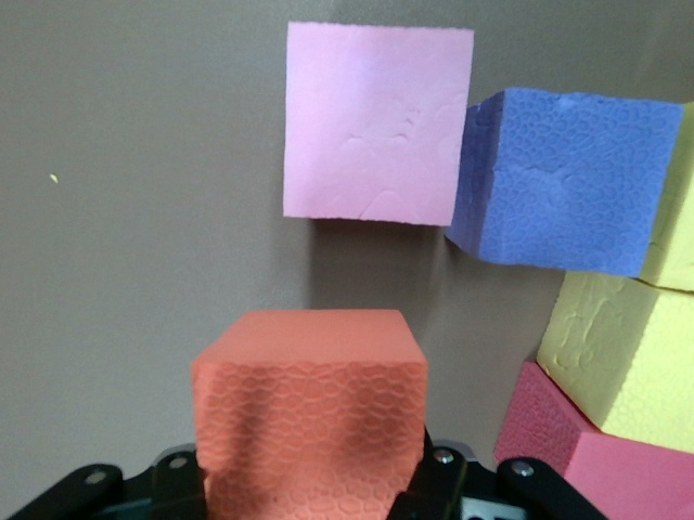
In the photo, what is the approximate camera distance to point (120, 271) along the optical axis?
0.215 meters

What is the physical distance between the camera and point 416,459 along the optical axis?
10.5 centimetres

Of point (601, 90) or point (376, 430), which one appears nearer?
point (376, 430)

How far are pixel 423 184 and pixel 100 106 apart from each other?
0.160 metres

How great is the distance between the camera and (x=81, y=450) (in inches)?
9.54

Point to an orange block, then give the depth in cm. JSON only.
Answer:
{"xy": [309, 417], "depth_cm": 10.2}

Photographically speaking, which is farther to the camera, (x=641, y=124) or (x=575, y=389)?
(x=575, y=389)

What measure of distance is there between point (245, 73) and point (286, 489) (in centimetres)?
17.0

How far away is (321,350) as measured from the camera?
4.29 inches

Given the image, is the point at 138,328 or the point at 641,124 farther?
the point at 138,328

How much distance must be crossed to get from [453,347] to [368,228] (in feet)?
0.256

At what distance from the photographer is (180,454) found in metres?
0.114

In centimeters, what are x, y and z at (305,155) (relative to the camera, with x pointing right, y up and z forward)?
(-1.5, 3.5, 13.8)

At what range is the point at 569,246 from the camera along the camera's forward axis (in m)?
0.142

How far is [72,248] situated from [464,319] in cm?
20.4

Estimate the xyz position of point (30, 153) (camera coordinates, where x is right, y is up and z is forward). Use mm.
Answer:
(-154, 53, 201)

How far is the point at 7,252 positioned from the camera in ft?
0.701

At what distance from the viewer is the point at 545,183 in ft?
0.450
